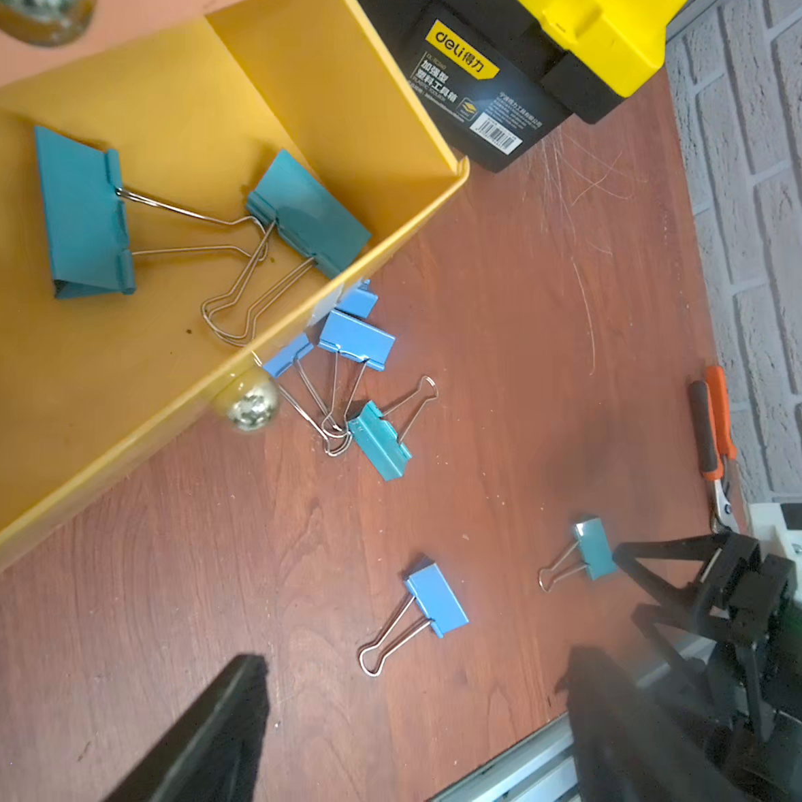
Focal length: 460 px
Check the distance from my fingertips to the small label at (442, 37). Roughly 351 mm.
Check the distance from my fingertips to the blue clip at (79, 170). Roughly 193 mm.
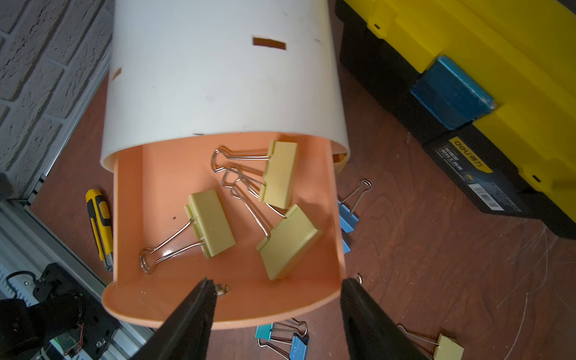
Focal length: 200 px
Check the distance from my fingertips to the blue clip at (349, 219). Roughly 256 mm.
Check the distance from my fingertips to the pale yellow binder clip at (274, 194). Roughly 80 mm.
